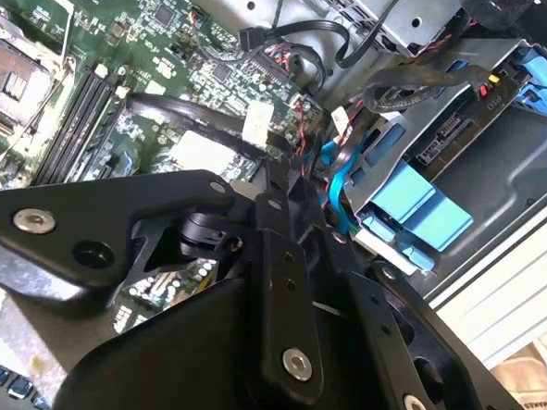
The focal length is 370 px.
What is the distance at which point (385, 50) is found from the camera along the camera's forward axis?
281 millimetres

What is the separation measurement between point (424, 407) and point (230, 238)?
64 millimetres

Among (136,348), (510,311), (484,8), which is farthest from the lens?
(510,311)

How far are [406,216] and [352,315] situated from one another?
0.125 metres

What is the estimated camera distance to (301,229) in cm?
12.9

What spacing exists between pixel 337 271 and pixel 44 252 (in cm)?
7.1

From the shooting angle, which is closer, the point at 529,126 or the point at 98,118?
the point at 529,126

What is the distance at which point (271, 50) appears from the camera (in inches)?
11.19

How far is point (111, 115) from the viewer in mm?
301

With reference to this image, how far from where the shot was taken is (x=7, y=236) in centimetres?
6.3

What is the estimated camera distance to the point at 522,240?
0.622 ft

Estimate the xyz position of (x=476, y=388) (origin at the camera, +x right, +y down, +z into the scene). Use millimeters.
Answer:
(45, 41, 81)

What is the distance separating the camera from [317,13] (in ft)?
0.938

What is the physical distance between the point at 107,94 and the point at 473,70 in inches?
10.11

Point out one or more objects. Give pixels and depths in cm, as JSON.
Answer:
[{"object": "white tag", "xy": [255, 126], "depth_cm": 18.5}]

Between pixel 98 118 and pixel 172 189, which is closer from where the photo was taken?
pixel 172 189

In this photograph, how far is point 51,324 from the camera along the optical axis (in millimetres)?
64

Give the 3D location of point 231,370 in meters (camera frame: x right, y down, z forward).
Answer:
(-0.008, 0.030, 0.066)
